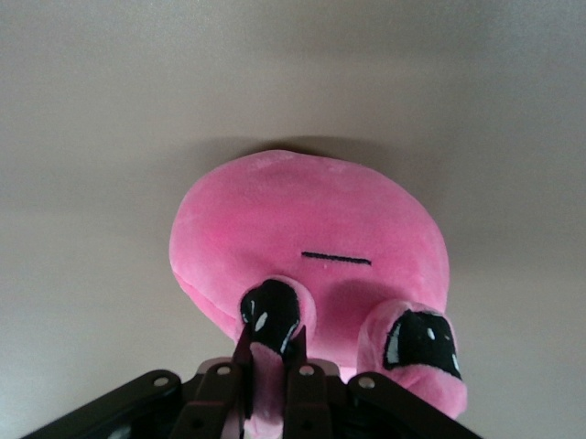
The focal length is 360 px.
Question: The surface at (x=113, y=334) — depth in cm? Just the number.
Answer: 38.0

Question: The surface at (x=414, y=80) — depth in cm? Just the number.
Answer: 24.7

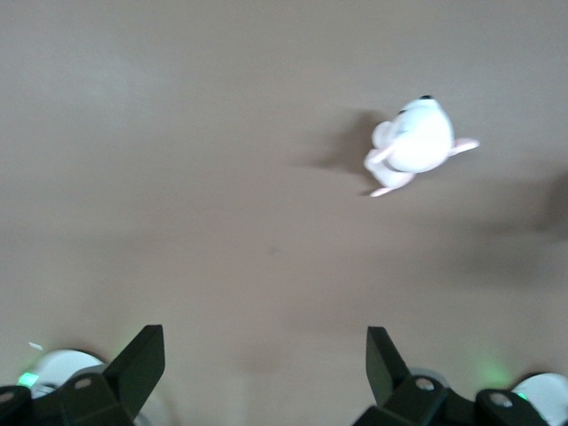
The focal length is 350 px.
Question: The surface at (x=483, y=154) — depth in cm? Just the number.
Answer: 66.3

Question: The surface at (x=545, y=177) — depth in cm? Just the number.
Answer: 68.1

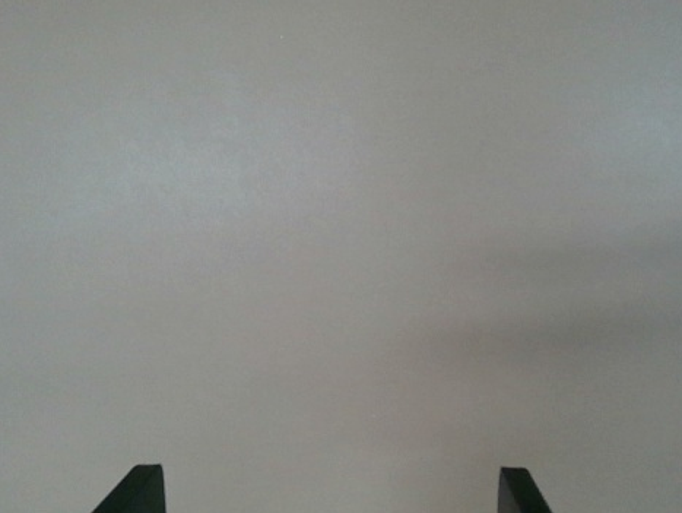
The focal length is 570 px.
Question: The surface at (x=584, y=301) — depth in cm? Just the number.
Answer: 60.4

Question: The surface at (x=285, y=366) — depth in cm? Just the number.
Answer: 64.4

